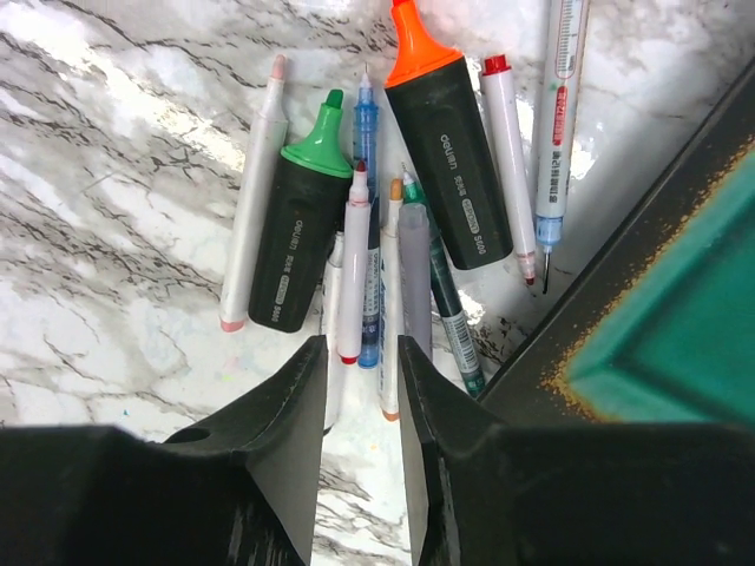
**Question:** Relative to where the hand is now, is the green highlighter at pixel x=301, y=230 left or right?
**Answer:** Left

**Question:** What lateral offset do the fingertips have to make up to be aligned with the orange highlighter at pixel x=442, y=155 (inches)?
**Answer:** 1.1in right

**Question:** Tell the distance of the fingers tips to the pens. Give it in inches.
**Answer:** 1.8in

**Question:** fingertips to the green highlighter at pixel x=301, y=230, forward component along the gripper's axis only (inches)?
**Answer:** 1.8in

**Question:** if the hand moves 0.9in straight ahead, does it still fall short of the orange highlighter at pixel x=442, y=155
**Answer:** Yes

